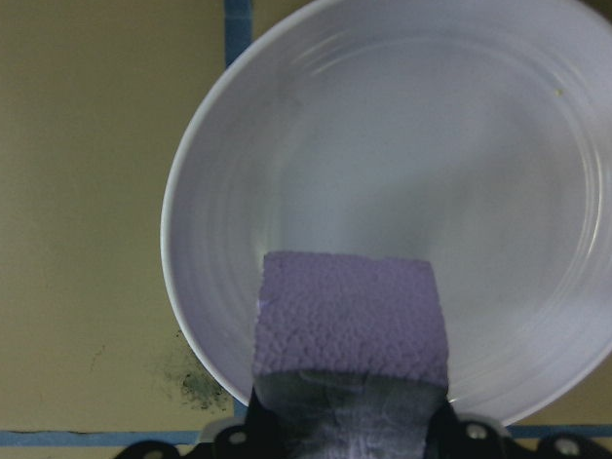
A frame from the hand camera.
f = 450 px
the point at (337, 232) z distance from camera = 19.4 cm
lens-to-point at (234, 48) distance = 16.8 cm
estimated depth of the point at (131, 401) = 22.8 cm
camera-nearest of the point at (44, 319) and the point at (484, 57) = the point at (484, 57)
camera-to-point at (432, 153) distance = 18.2 cm
camera range to the point at (589, 210) = 19.1 cm
